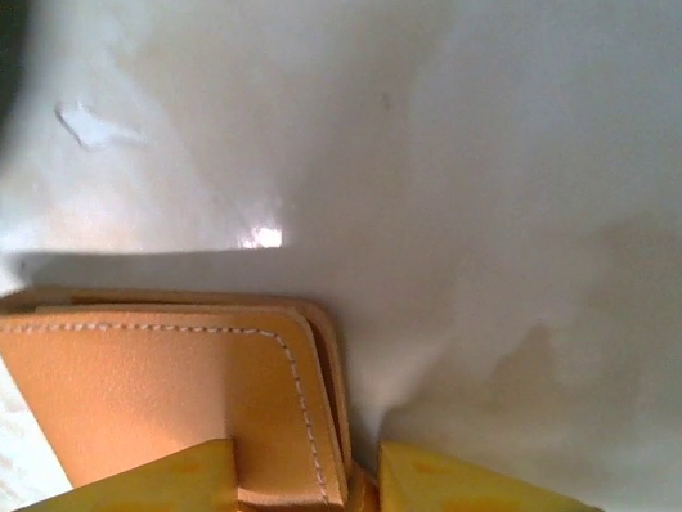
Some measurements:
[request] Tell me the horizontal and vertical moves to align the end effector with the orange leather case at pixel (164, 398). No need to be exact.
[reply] Left: 1 in / up: 0 in.
